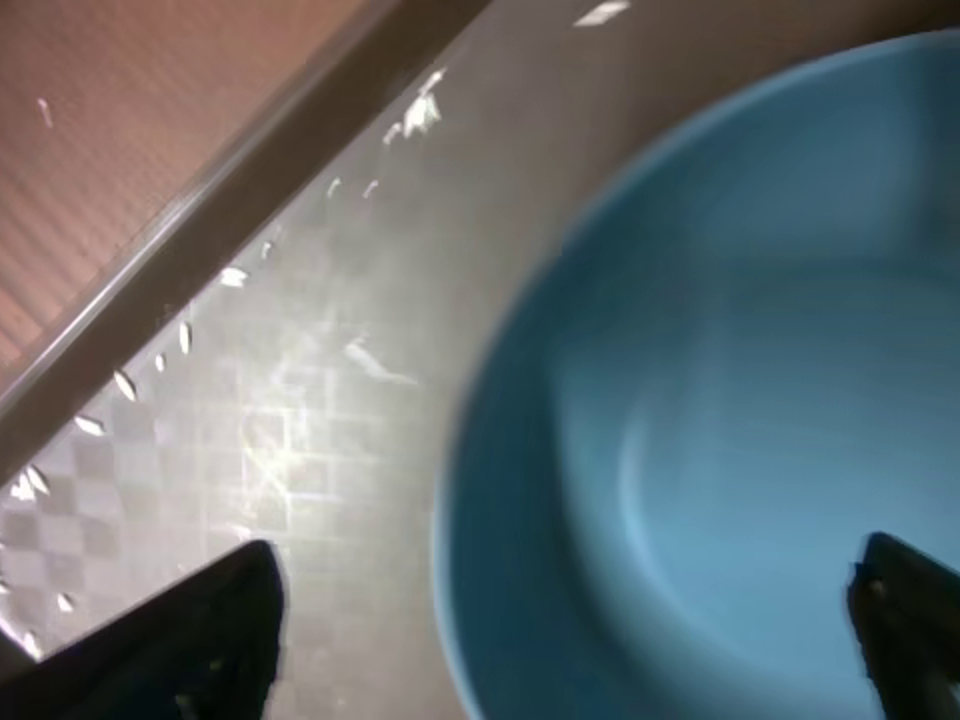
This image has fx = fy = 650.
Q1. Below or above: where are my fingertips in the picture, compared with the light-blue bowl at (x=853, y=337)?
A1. below

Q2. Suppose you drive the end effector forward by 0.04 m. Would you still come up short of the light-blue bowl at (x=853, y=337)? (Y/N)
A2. Y

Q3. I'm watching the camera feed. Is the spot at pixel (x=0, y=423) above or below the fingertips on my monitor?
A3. above

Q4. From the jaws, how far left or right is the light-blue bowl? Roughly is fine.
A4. right 0.08 m

